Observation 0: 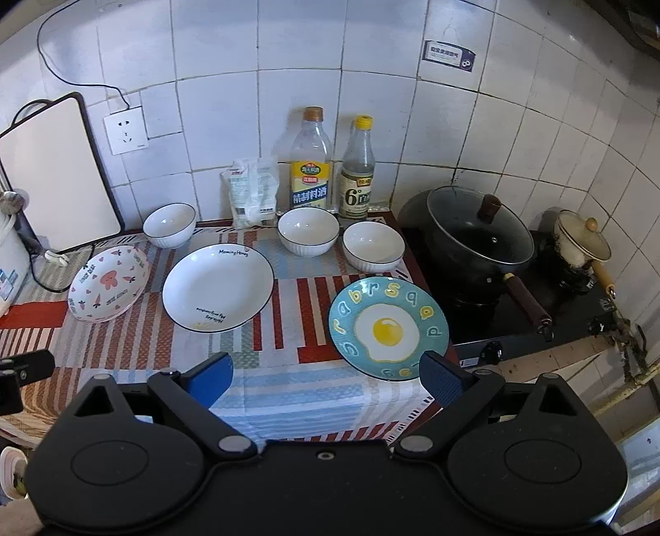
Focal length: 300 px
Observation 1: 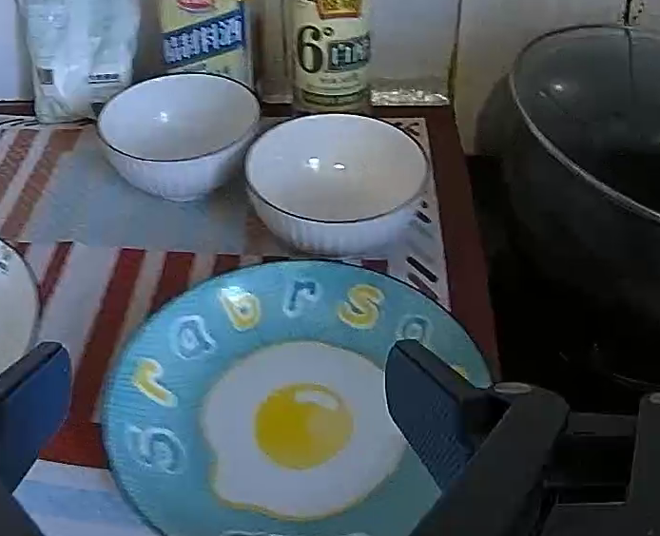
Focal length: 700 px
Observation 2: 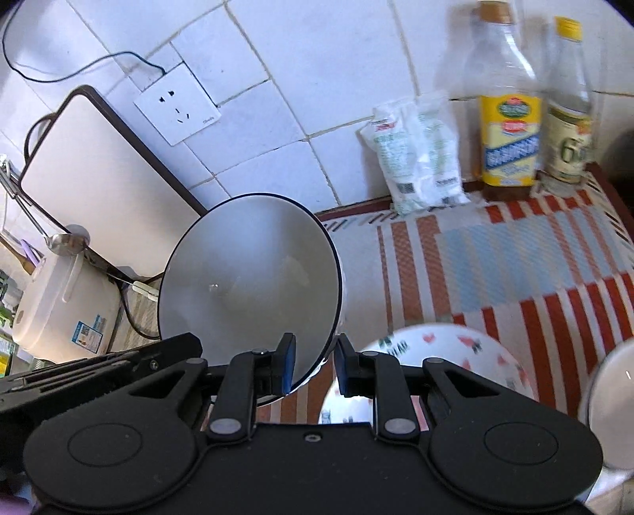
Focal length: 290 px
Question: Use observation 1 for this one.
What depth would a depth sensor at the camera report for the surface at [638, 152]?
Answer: 38 cm

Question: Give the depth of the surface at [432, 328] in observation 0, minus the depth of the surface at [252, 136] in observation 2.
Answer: 15 cm

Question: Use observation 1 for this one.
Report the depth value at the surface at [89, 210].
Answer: 50 cm

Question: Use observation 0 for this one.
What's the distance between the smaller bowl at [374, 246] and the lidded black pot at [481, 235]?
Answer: 21 cm

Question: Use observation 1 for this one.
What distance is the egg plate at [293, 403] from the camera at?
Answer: 38 cm

